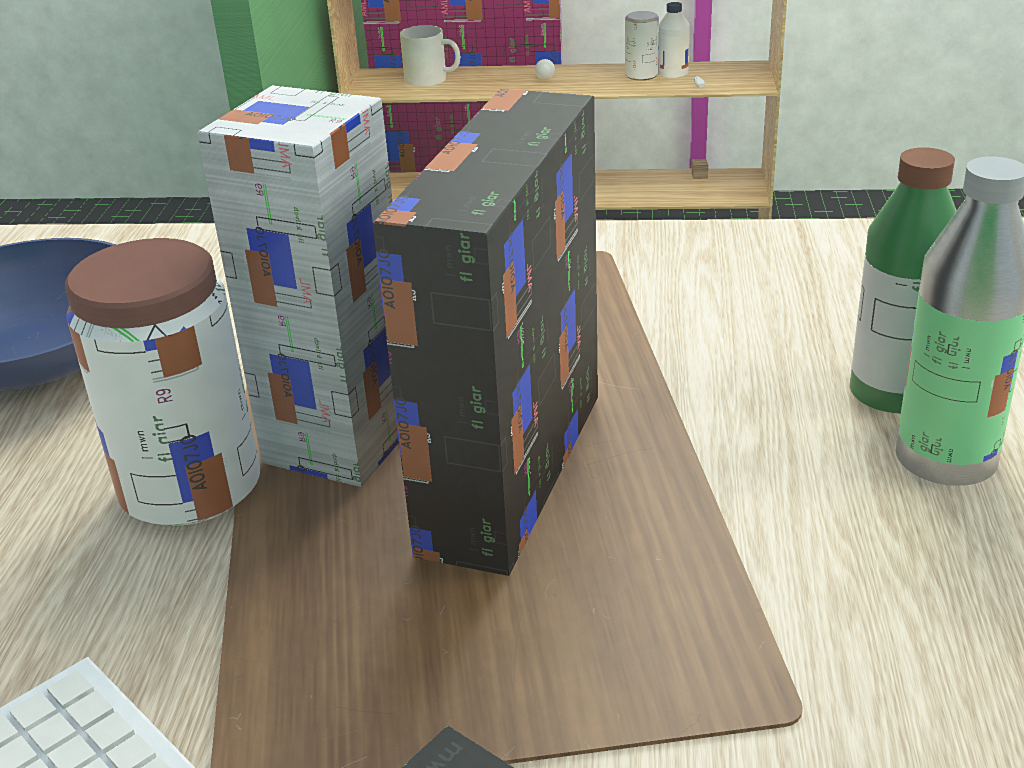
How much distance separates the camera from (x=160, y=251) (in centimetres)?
68.4

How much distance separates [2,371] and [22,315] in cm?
14.3

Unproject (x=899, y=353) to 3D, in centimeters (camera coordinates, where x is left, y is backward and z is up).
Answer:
(-23.5, -75.8, 1.8)

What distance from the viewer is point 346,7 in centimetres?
251.4

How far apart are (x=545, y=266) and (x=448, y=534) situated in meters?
0.151

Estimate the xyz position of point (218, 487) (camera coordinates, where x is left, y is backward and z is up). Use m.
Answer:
(0.166, -0.707, -0.058)

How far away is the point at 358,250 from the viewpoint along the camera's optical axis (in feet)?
2.241

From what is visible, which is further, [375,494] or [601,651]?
[375,494]

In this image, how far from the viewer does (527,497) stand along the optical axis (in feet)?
2.230

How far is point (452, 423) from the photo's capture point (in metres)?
0.623

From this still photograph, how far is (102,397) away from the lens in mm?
670

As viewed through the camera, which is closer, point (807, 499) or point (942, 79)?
point (807, 499)

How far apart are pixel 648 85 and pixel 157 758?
210.3 cm

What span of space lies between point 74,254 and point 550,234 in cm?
45.4

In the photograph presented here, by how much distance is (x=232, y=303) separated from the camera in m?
0.702

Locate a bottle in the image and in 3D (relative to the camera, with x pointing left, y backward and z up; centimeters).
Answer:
[967, 333], at (-24.2, -66.5, 2.7)

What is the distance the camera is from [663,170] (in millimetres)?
2703

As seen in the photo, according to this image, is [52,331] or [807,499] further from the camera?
[52,331]
